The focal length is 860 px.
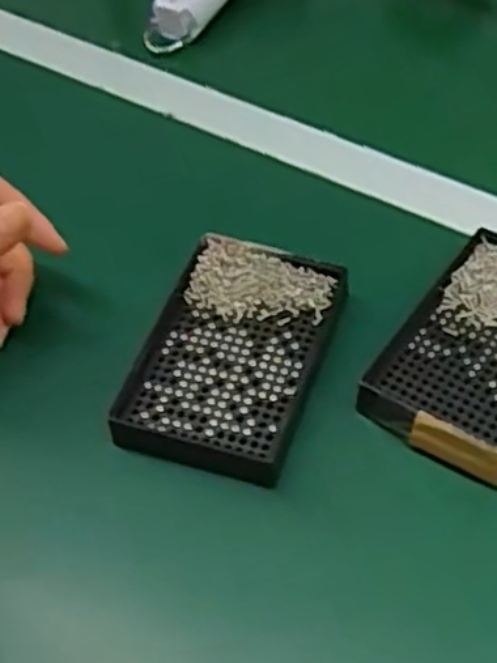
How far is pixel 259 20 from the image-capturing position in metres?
0.772

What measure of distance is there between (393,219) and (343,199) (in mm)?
36

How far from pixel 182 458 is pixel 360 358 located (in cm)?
10.5

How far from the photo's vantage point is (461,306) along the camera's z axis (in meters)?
0.478

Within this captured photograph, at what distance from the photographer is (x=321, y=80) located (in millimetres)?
808

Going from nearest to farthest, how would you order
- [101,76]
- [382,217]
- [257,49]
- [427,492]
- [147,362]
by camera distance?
[427,492] → [147,362] → [382,217] → [101,76] → [257,49]

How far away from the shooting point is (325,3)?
784 mm

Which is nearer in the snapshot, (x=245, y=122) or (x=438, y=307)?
(x=438, y=307)

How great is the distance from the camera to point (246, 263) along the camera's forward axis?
502mm

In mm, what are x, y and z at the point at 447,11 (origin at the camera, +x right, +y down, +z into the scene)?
(177, -280, 790)

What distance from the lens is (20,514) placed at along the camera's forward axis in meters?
0.482

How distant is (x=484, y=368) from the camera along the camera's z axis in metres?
0.453

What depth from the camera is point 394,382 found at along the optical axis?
0.453 meters

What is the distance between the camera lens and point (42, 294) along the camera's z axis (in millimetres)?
513

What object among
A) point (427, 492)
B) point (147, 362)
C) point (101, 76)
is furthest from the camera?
point (101, 76)

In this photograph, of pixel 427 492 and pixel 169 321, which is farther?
pixel 169 321

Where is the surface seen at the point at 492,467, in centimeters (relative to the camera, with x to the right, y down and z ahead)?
(11.8, 6.5, 40.6)

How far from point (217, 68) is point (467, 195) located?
0.279 metres

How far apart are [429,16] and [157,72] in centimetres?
27.2

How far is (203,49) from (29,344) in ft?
1.086

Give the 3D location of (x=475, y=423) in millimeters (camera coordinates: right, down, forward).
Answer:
(117, 47, 435)

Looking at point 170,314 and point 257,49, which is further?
point 257,49

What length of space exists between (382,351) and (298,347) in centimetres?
4.7
